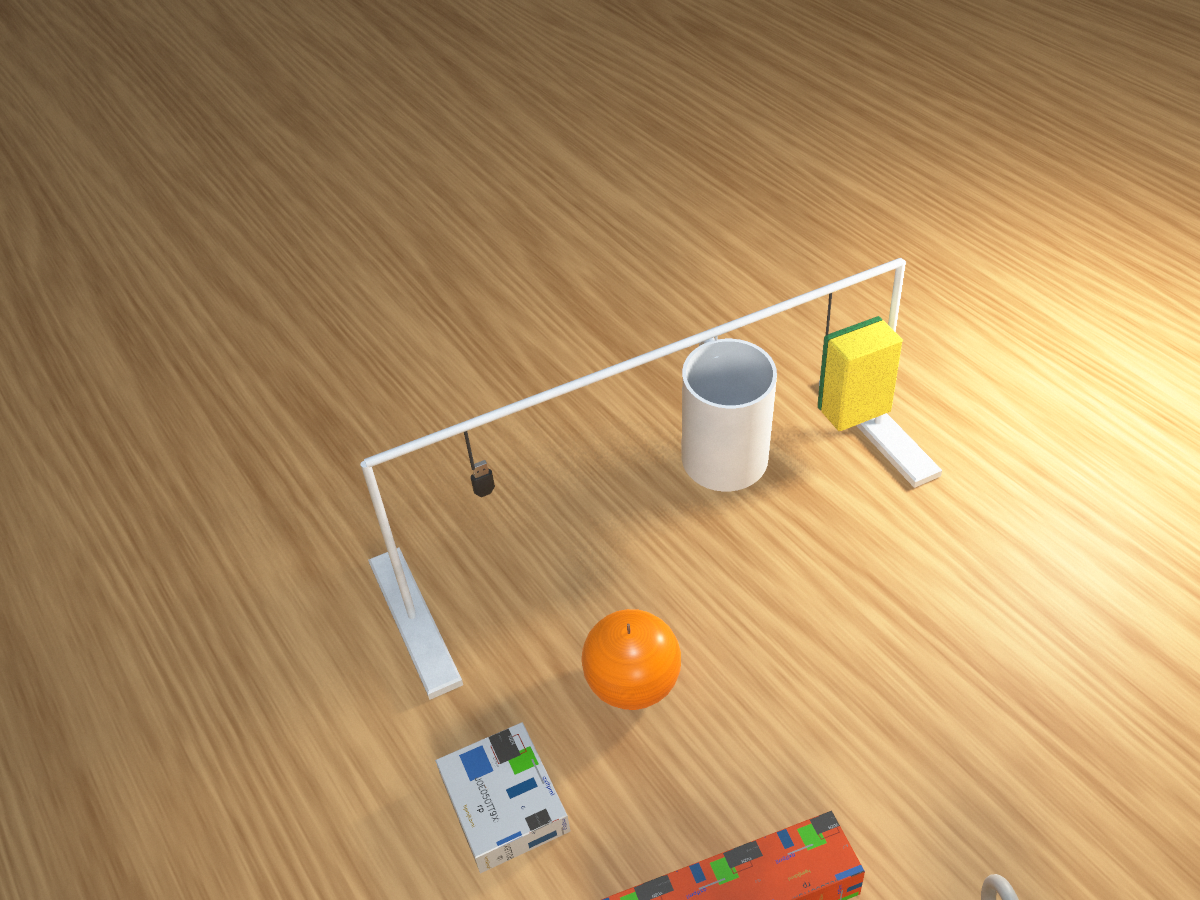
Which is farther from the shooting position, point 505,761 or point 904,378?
point 904,378

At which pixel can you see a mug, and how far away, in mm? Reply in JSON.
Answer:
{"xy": [727, 431], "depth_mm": 942}

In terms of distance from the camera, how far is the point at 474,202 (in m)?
1.470

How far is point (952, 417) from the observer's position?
1.157 meters

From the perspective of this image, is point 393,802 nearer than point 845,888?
No

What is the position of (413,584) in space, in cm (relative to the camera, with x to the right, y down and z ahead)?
(-16.5, 11.9, 104.4)

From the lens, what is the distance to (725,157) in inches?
59.13

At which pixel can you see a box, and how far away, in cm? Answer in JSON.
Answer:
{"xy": [502, 797], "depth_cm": 88.0}

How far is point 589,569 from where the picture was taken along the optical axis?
1.057 metres

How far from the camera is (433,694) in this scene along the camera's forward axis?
970 millimetres

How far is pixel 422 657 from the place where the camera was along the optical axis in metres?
0.990

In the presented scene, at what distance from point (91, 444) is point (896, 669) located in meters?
0.825

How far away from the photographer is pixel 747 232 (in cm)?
138.9

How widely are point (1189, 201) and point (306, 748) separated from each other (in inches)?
44.93

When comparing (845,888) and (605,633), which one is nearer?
(845,888)

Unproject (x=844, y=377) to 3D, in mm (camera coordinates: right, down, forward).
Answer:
(210, -62, 1016)

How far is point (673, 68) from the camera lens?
166.7cm

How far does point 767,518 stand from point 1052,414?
310mm

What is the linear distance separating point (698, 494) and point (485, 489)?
0.241m
